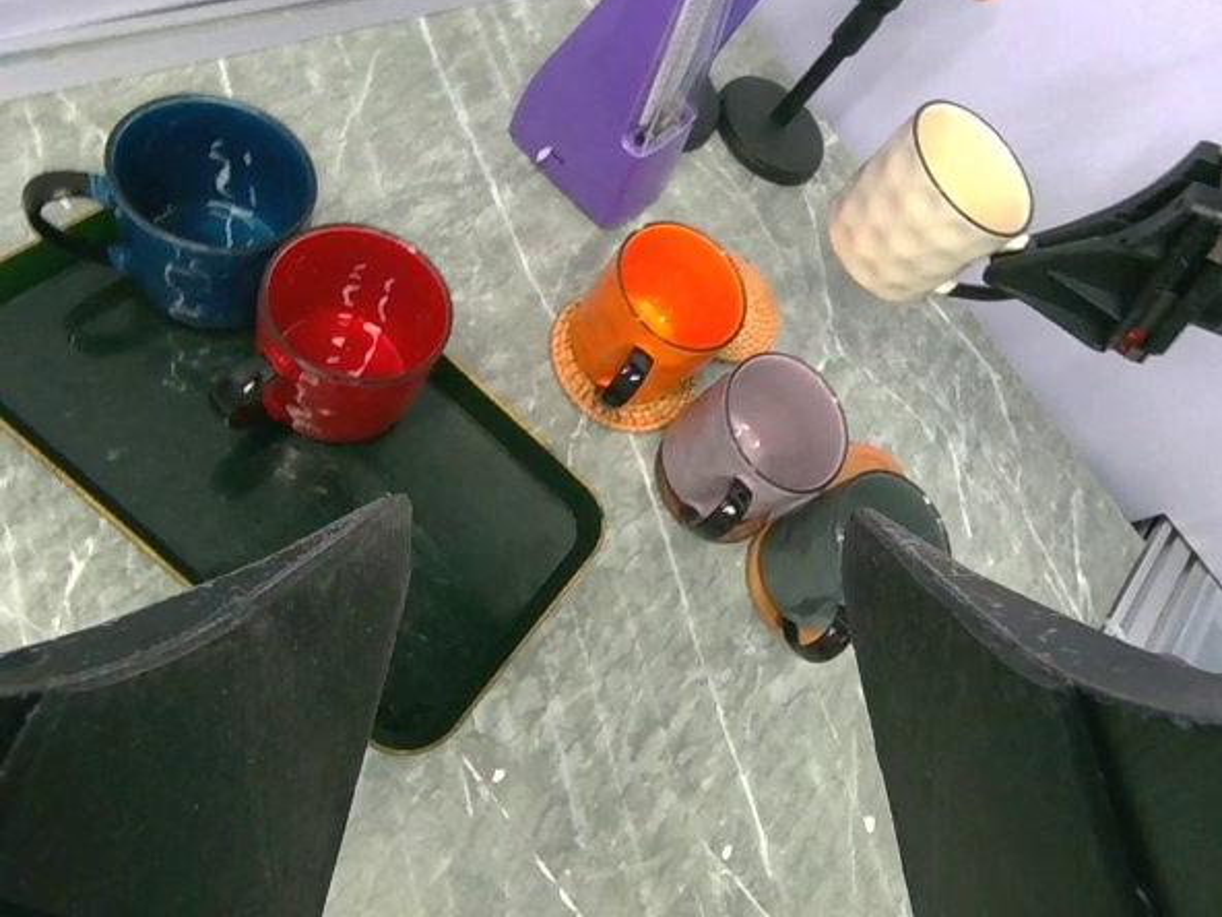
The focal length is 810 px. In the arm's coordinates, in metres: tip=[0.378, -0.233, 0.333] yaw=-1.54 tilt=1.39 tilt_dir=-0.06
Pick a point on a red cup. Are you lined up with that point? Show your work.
Red cup: at (351, 329)
Going straight down, the gripper lands at: (365, 725)
Offset right in the picture ≈ -0.047 m
Offset up in the picture ≈ 0.205 m
Picture right, in the arm's axes = (cos(yaw), sin(yaw)) = (cos(-1.54), sin(-1.54)) = (0.031, -1.000)
Picture up, in the arm's axes = (-sin(yaw), cos(yaw)) = (1.000, 0.031)
Move = offset right * picture right + offset up * picture up = -0.047 * (0.031, -1.000) + 0.205 * (1.000, 0.031) = (0.204, 0.053) m
Goal = tip + move = (0.378, -0.233) + (0.204, 0.053) = (0.582, -0.180) m
Distance to move = sqrt(0.204^2 + 0.053^2) = 0.211 m
Lined up (within 0.02 m)? 0.211 >= 0.02, so no
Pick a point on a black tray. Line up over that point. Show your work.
Black tray: at (475, 525)
Going straight down, the gripper lands at: (365, 725)
Offset right in the picture ≈ 0.041 m
Offset up in the picture ≈ 0.111 m
Picture right, in the arm's axes = (cos(yaw), sin(yaw)) = (cos(-1.54), sin(-1.54)) = (0.031, -1.000)
Picture up, in the arm's axes = (-sin(yaw), cos(yaw)) = (1.000, 0.031)
Move = offset right * picture right + offset up * picture up = 0.041 * (0.031, -1.000) + 0.111 * (1.000, 0.031) = (0.112, -0.038) m
Goal = tip + move = (0.378, -0.233) + (0.112, -0.038) = (0.490, -0.271) m
Distance to move = sqrt(0.112^2 + (-0.038)^2) = 0.118 m
Lined up before moving (within 0.02 m)? 0.118 >= 0.02, so no
